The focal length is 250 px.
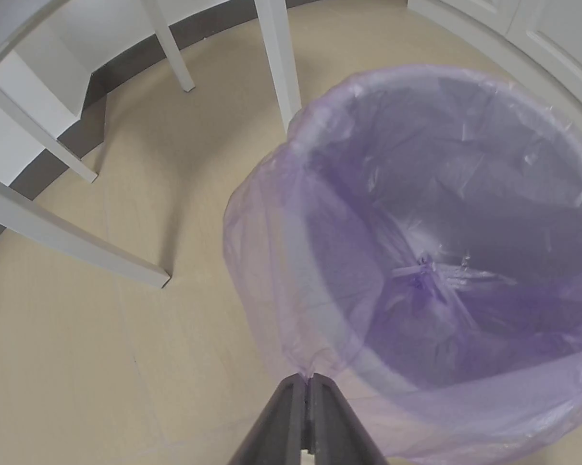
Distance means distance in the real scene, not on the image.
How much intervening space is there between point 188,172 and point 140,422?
44.3 centimetres

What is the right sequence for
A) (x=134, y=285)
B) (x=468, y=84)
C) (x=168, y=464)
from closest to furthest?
(x=468, y=84) → (x=168, y=464) → (x=134, y=285)

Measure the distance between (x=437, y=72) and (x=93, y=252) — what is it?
358 mm

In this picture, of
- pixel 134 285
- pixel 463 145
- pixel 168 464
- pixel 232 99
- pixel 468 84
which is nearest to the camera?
pixel 468 84

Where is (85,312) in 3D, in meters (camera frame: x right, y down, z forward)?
(-0.391, 0.143, 0.377)

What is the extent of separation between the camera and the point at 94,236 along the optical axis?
246 millimetres

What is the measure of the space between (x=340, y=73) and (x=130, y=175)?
1.701 feet

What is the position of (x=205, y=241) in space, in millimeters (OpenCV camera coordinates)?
(-137, 13, 391)

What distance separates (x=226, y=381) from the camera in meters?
0.304

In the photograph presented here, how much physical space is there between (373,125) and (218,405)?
0.373 metres

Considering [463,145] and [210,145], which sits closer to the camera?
[463,145]

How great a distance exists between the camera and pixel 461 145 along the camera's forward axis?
0.163m

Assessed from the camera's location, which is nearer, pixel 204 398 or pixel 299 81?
pixel 204 398

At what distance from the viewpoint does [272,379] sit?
29.7cm

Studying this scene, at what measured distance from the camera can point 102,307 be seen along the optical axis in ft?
1.230

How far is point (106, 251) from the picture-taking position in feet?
0.828

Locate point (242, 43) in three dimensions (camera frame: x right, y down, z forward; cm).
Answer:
(-14.8, -56.7, 64.0)

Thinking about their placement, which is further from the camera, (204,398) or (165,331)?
(165,331)

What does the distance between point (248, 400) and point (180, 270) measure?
0.728 ft

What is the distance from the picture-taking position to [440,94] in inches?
5.56

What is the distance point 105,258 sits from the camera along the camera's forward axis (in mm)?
255

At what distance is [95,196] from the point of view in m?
0.483

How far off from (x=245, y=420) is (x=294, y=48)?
0.811 metres
